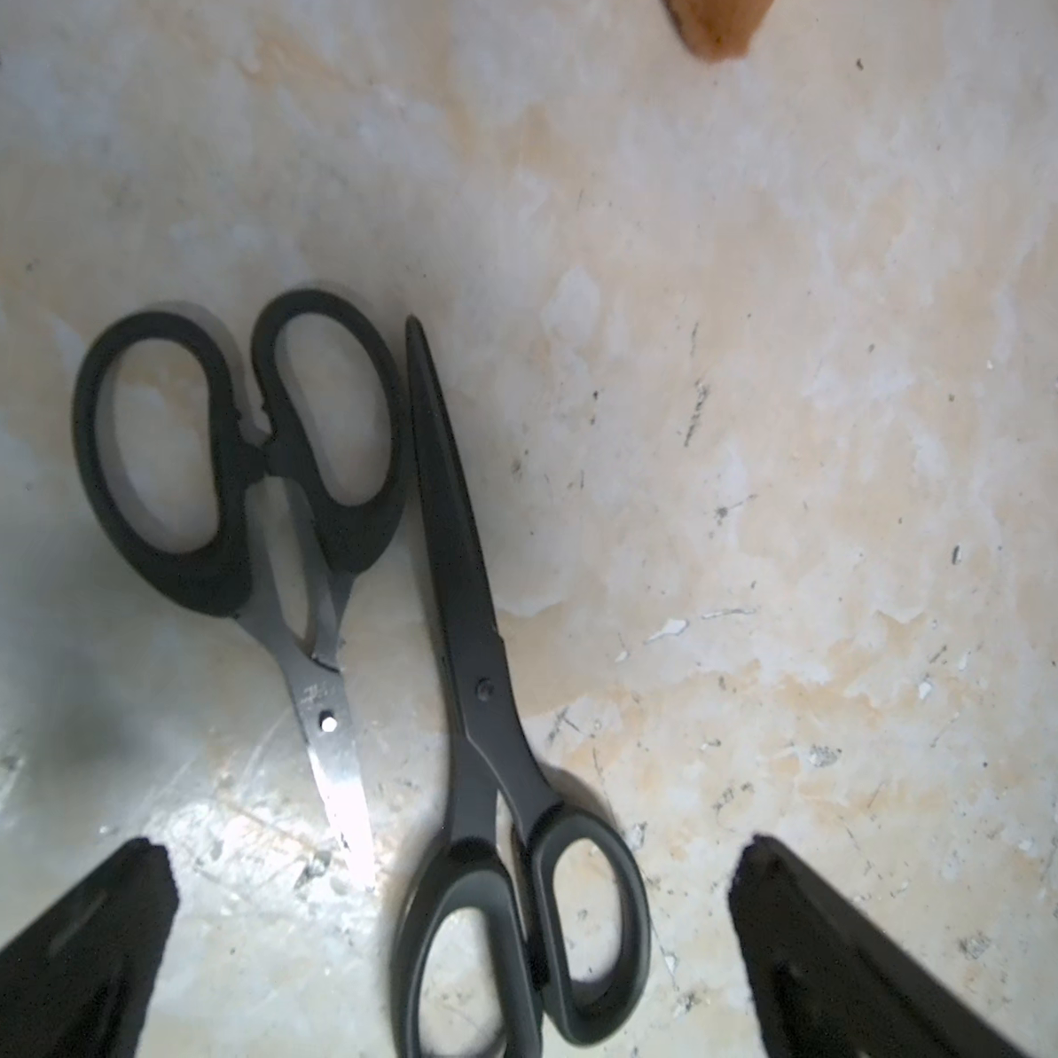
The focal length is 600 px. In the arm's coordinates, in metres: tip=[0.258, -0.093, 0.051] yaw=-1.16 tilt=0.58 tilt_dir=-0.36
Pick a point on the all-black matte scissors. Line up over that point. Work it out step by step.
All-black matte scissors: pixel (464, 878)
Going straight down, the gripper lands at: (392, 758)
Error right in the image ~ 0.013 m
Error up in the image ~ -0.024 m
Image right, in the arm's axes = (cos(yaw), sin(yaw)) = (cos(-1.16), sin(-1.16)) = (0.399, -0.917)
Image up, in the arm's axes = (-sin(yaw), cos(yaw)) = (0.917, 0.399)
Move = error right * image right + error up * image up = 0.013 * (0.399, -0.917) + (-0.024) * (0.917, 0.399) = (-0.017, -0.021) m
Target = tip + move = (0.258, -0.093) + (-0.017, -0.021) = (0.241, -0.114) m
Length of the move = sqrt((-0.017)**2 + (-0.021)**2) = 0.027 m
Already lined up (within 0.02 m)? 0.027 >= 0.02, so no
